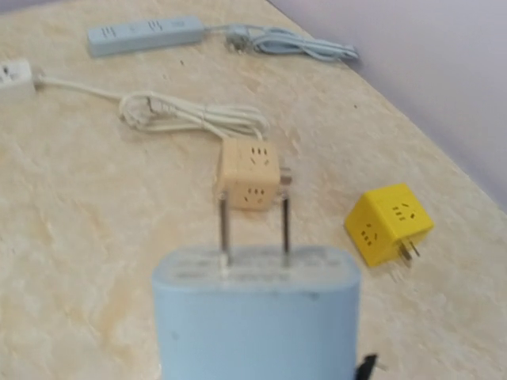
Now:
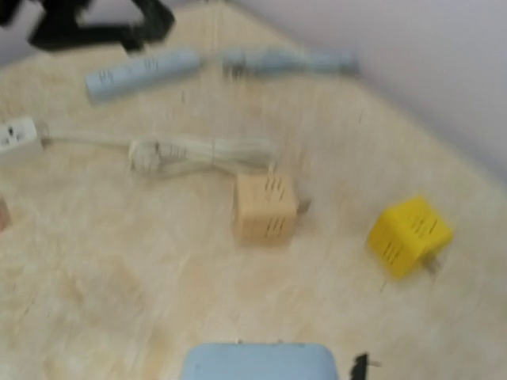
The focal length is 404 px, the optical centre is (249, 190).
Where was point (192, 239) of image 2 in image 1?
[170, 196]
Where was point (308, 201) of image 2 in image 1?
[292, 175]
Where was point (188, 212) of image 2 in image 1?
[171, 170]
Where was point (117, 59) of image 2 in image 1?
[122, 17]
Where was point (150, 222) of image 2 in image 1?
[131, 175]
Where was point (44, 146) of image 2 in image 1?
[37, 90]
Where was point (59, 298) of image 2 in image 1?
[28, 236]
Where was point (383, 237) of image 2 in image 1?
[363, 217]
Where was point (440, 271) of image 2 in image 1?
[416, 260]
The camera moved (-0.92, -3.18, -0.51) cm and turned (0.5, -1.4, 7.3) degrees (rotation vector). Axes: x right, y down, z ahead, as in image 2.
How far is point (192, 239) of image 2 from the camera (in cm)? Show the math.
Match in image 1: (170, 196)
Lens distortion: small
With the camera's turn undone = (170, 196) rotated by (-0.5, 1.4, -7.3) degrees = (182, 209)
Disparity in y = 209 - 239 = -30 px
Pixels from centre = 209 - 190 = 19 px
Depth = (focal length * move down - pixels from centre * move ahead) / disparity = (404 * (-3.18) - 19 * (-0.51)) / (-30) = (-1284.72 - (-9.69)) / (-30) = -1275.03 / (-30) = 42.5 cm
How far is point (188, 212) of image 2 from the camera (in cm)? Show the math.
Match in image 1: (171, 170)
Lens distortion: small
With the camera's turn undone = (171, 170) rotated by (-0.5, 1.4, -7.3) degrees = (180, 183)
Disparity in y = 183 - 212 = -29 px
Pixels from centre = 183 - 190 = -7 px
Depth = (focal length * move down - pixels from centre * move ahead) / disparity = (404 * (-3.18) - (-7) * (-0.51)) / (-29) = (-1284.72 - 3.57) / (-29) = -1288.29 / (-29) = 44.4 cm
